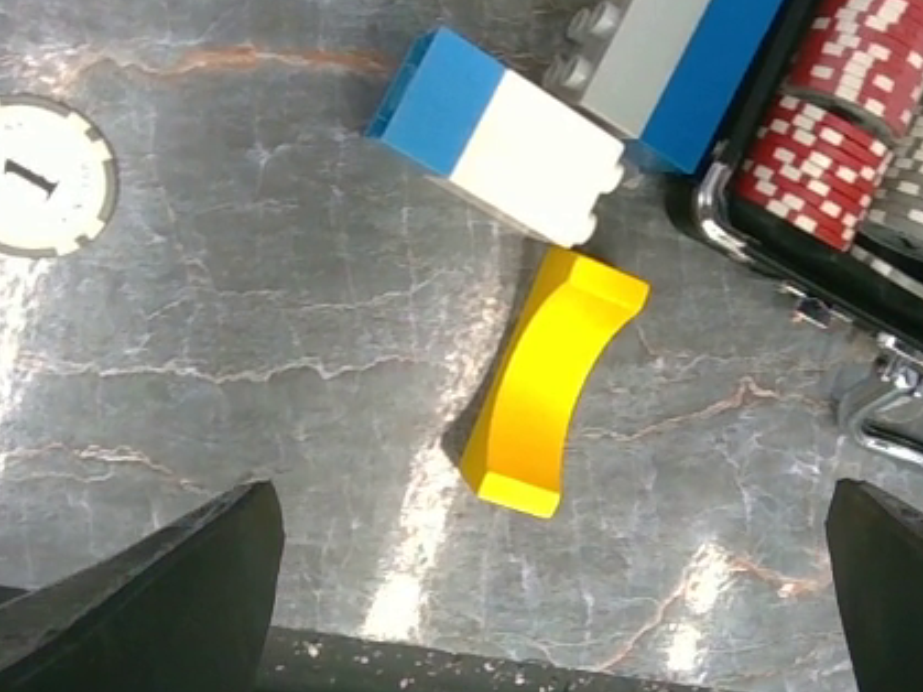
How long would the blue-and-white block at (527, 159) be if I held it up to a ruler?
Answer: around 6.0 cm
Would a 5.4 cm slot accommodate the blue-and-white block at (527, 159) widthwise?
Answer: yes
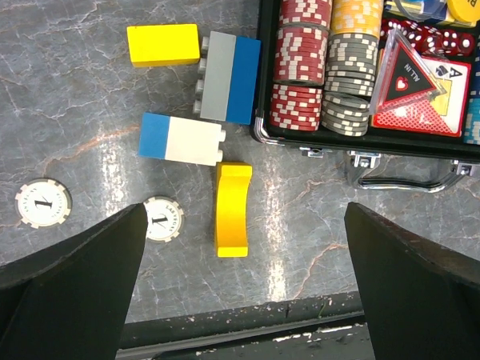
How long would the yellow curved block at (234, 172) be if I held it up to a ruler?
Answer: around 7.8 cm
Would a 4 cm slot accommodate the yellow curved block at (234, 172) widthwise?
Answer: yes
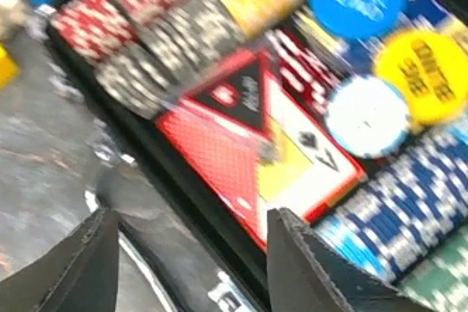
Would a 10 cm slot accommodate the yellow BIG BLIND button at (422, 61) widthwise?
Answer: yes
